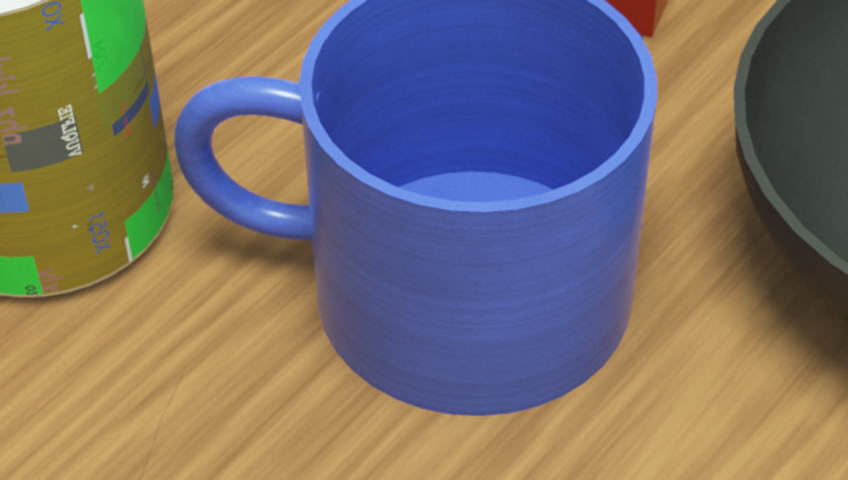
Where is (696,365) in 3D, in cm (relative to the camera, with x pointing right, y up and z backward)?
(7.3, -3.4, -48.9)

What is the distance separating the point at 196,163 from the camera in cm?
48.1

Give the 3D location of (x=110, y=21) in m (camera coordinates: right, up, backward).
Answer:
(-0.078, 0.054, -0.452)

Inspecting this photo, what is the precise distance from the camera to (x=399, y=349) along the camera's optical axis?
0.465m

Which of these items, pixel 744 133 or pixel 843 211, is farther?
pixel 843 211

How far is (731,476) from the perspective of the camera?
46.5cm

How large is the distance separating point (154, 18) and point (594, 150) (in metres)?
0.164

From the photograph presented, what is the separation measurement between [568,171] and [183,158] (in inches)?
4.36

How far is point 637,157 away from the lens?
17.18 inches

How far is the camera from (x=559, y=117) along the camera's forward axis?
0.504 m

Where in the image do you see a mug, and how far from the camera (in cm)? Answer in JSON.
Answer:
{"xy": [467, 136], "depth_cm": 52.1}

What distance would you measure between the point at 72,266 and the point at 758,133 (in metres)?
0.191

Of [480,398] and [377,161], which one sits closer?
[480,398]

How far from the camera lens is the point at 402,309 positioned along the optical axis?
0.452m

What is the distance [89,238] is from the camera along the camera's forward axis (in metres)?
0.491

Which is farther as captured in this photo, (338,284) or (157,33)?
(157,33)

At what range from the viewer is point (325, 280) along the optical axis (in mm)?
476

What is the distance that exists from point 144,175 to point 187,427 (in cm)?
7.1
